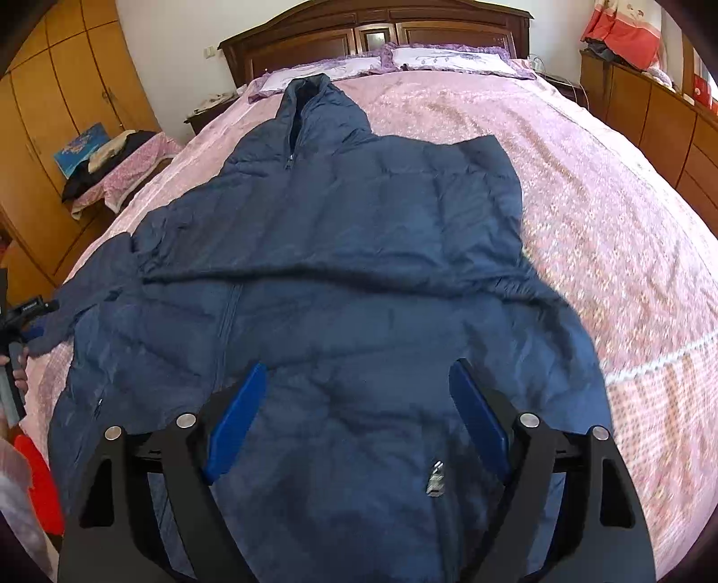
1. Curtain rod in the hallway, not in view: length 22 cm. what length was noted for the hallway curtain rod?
22 cm
2. Find the depth of the surface at (396, 419).
Roughly 0.158 meters.
3. I want to know how far the surface at (229, 180) is from the camera.
0.374 meters, roughly.
4. What's the depth to the surface at (295, 234)?
0.256 meters.
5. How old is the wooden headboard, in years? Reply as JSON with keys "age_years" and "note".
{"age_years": null, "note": "can't tell the age from a photo"}
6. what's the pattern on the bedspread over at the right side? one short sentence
It has a small, busy pink and white pattern.
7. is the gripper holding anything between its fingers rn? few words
No, nothing between the fingers.
8. Say the depth of the large navy padded hooded jacket at (340, 251).
Somewhere near 0.229 meters.
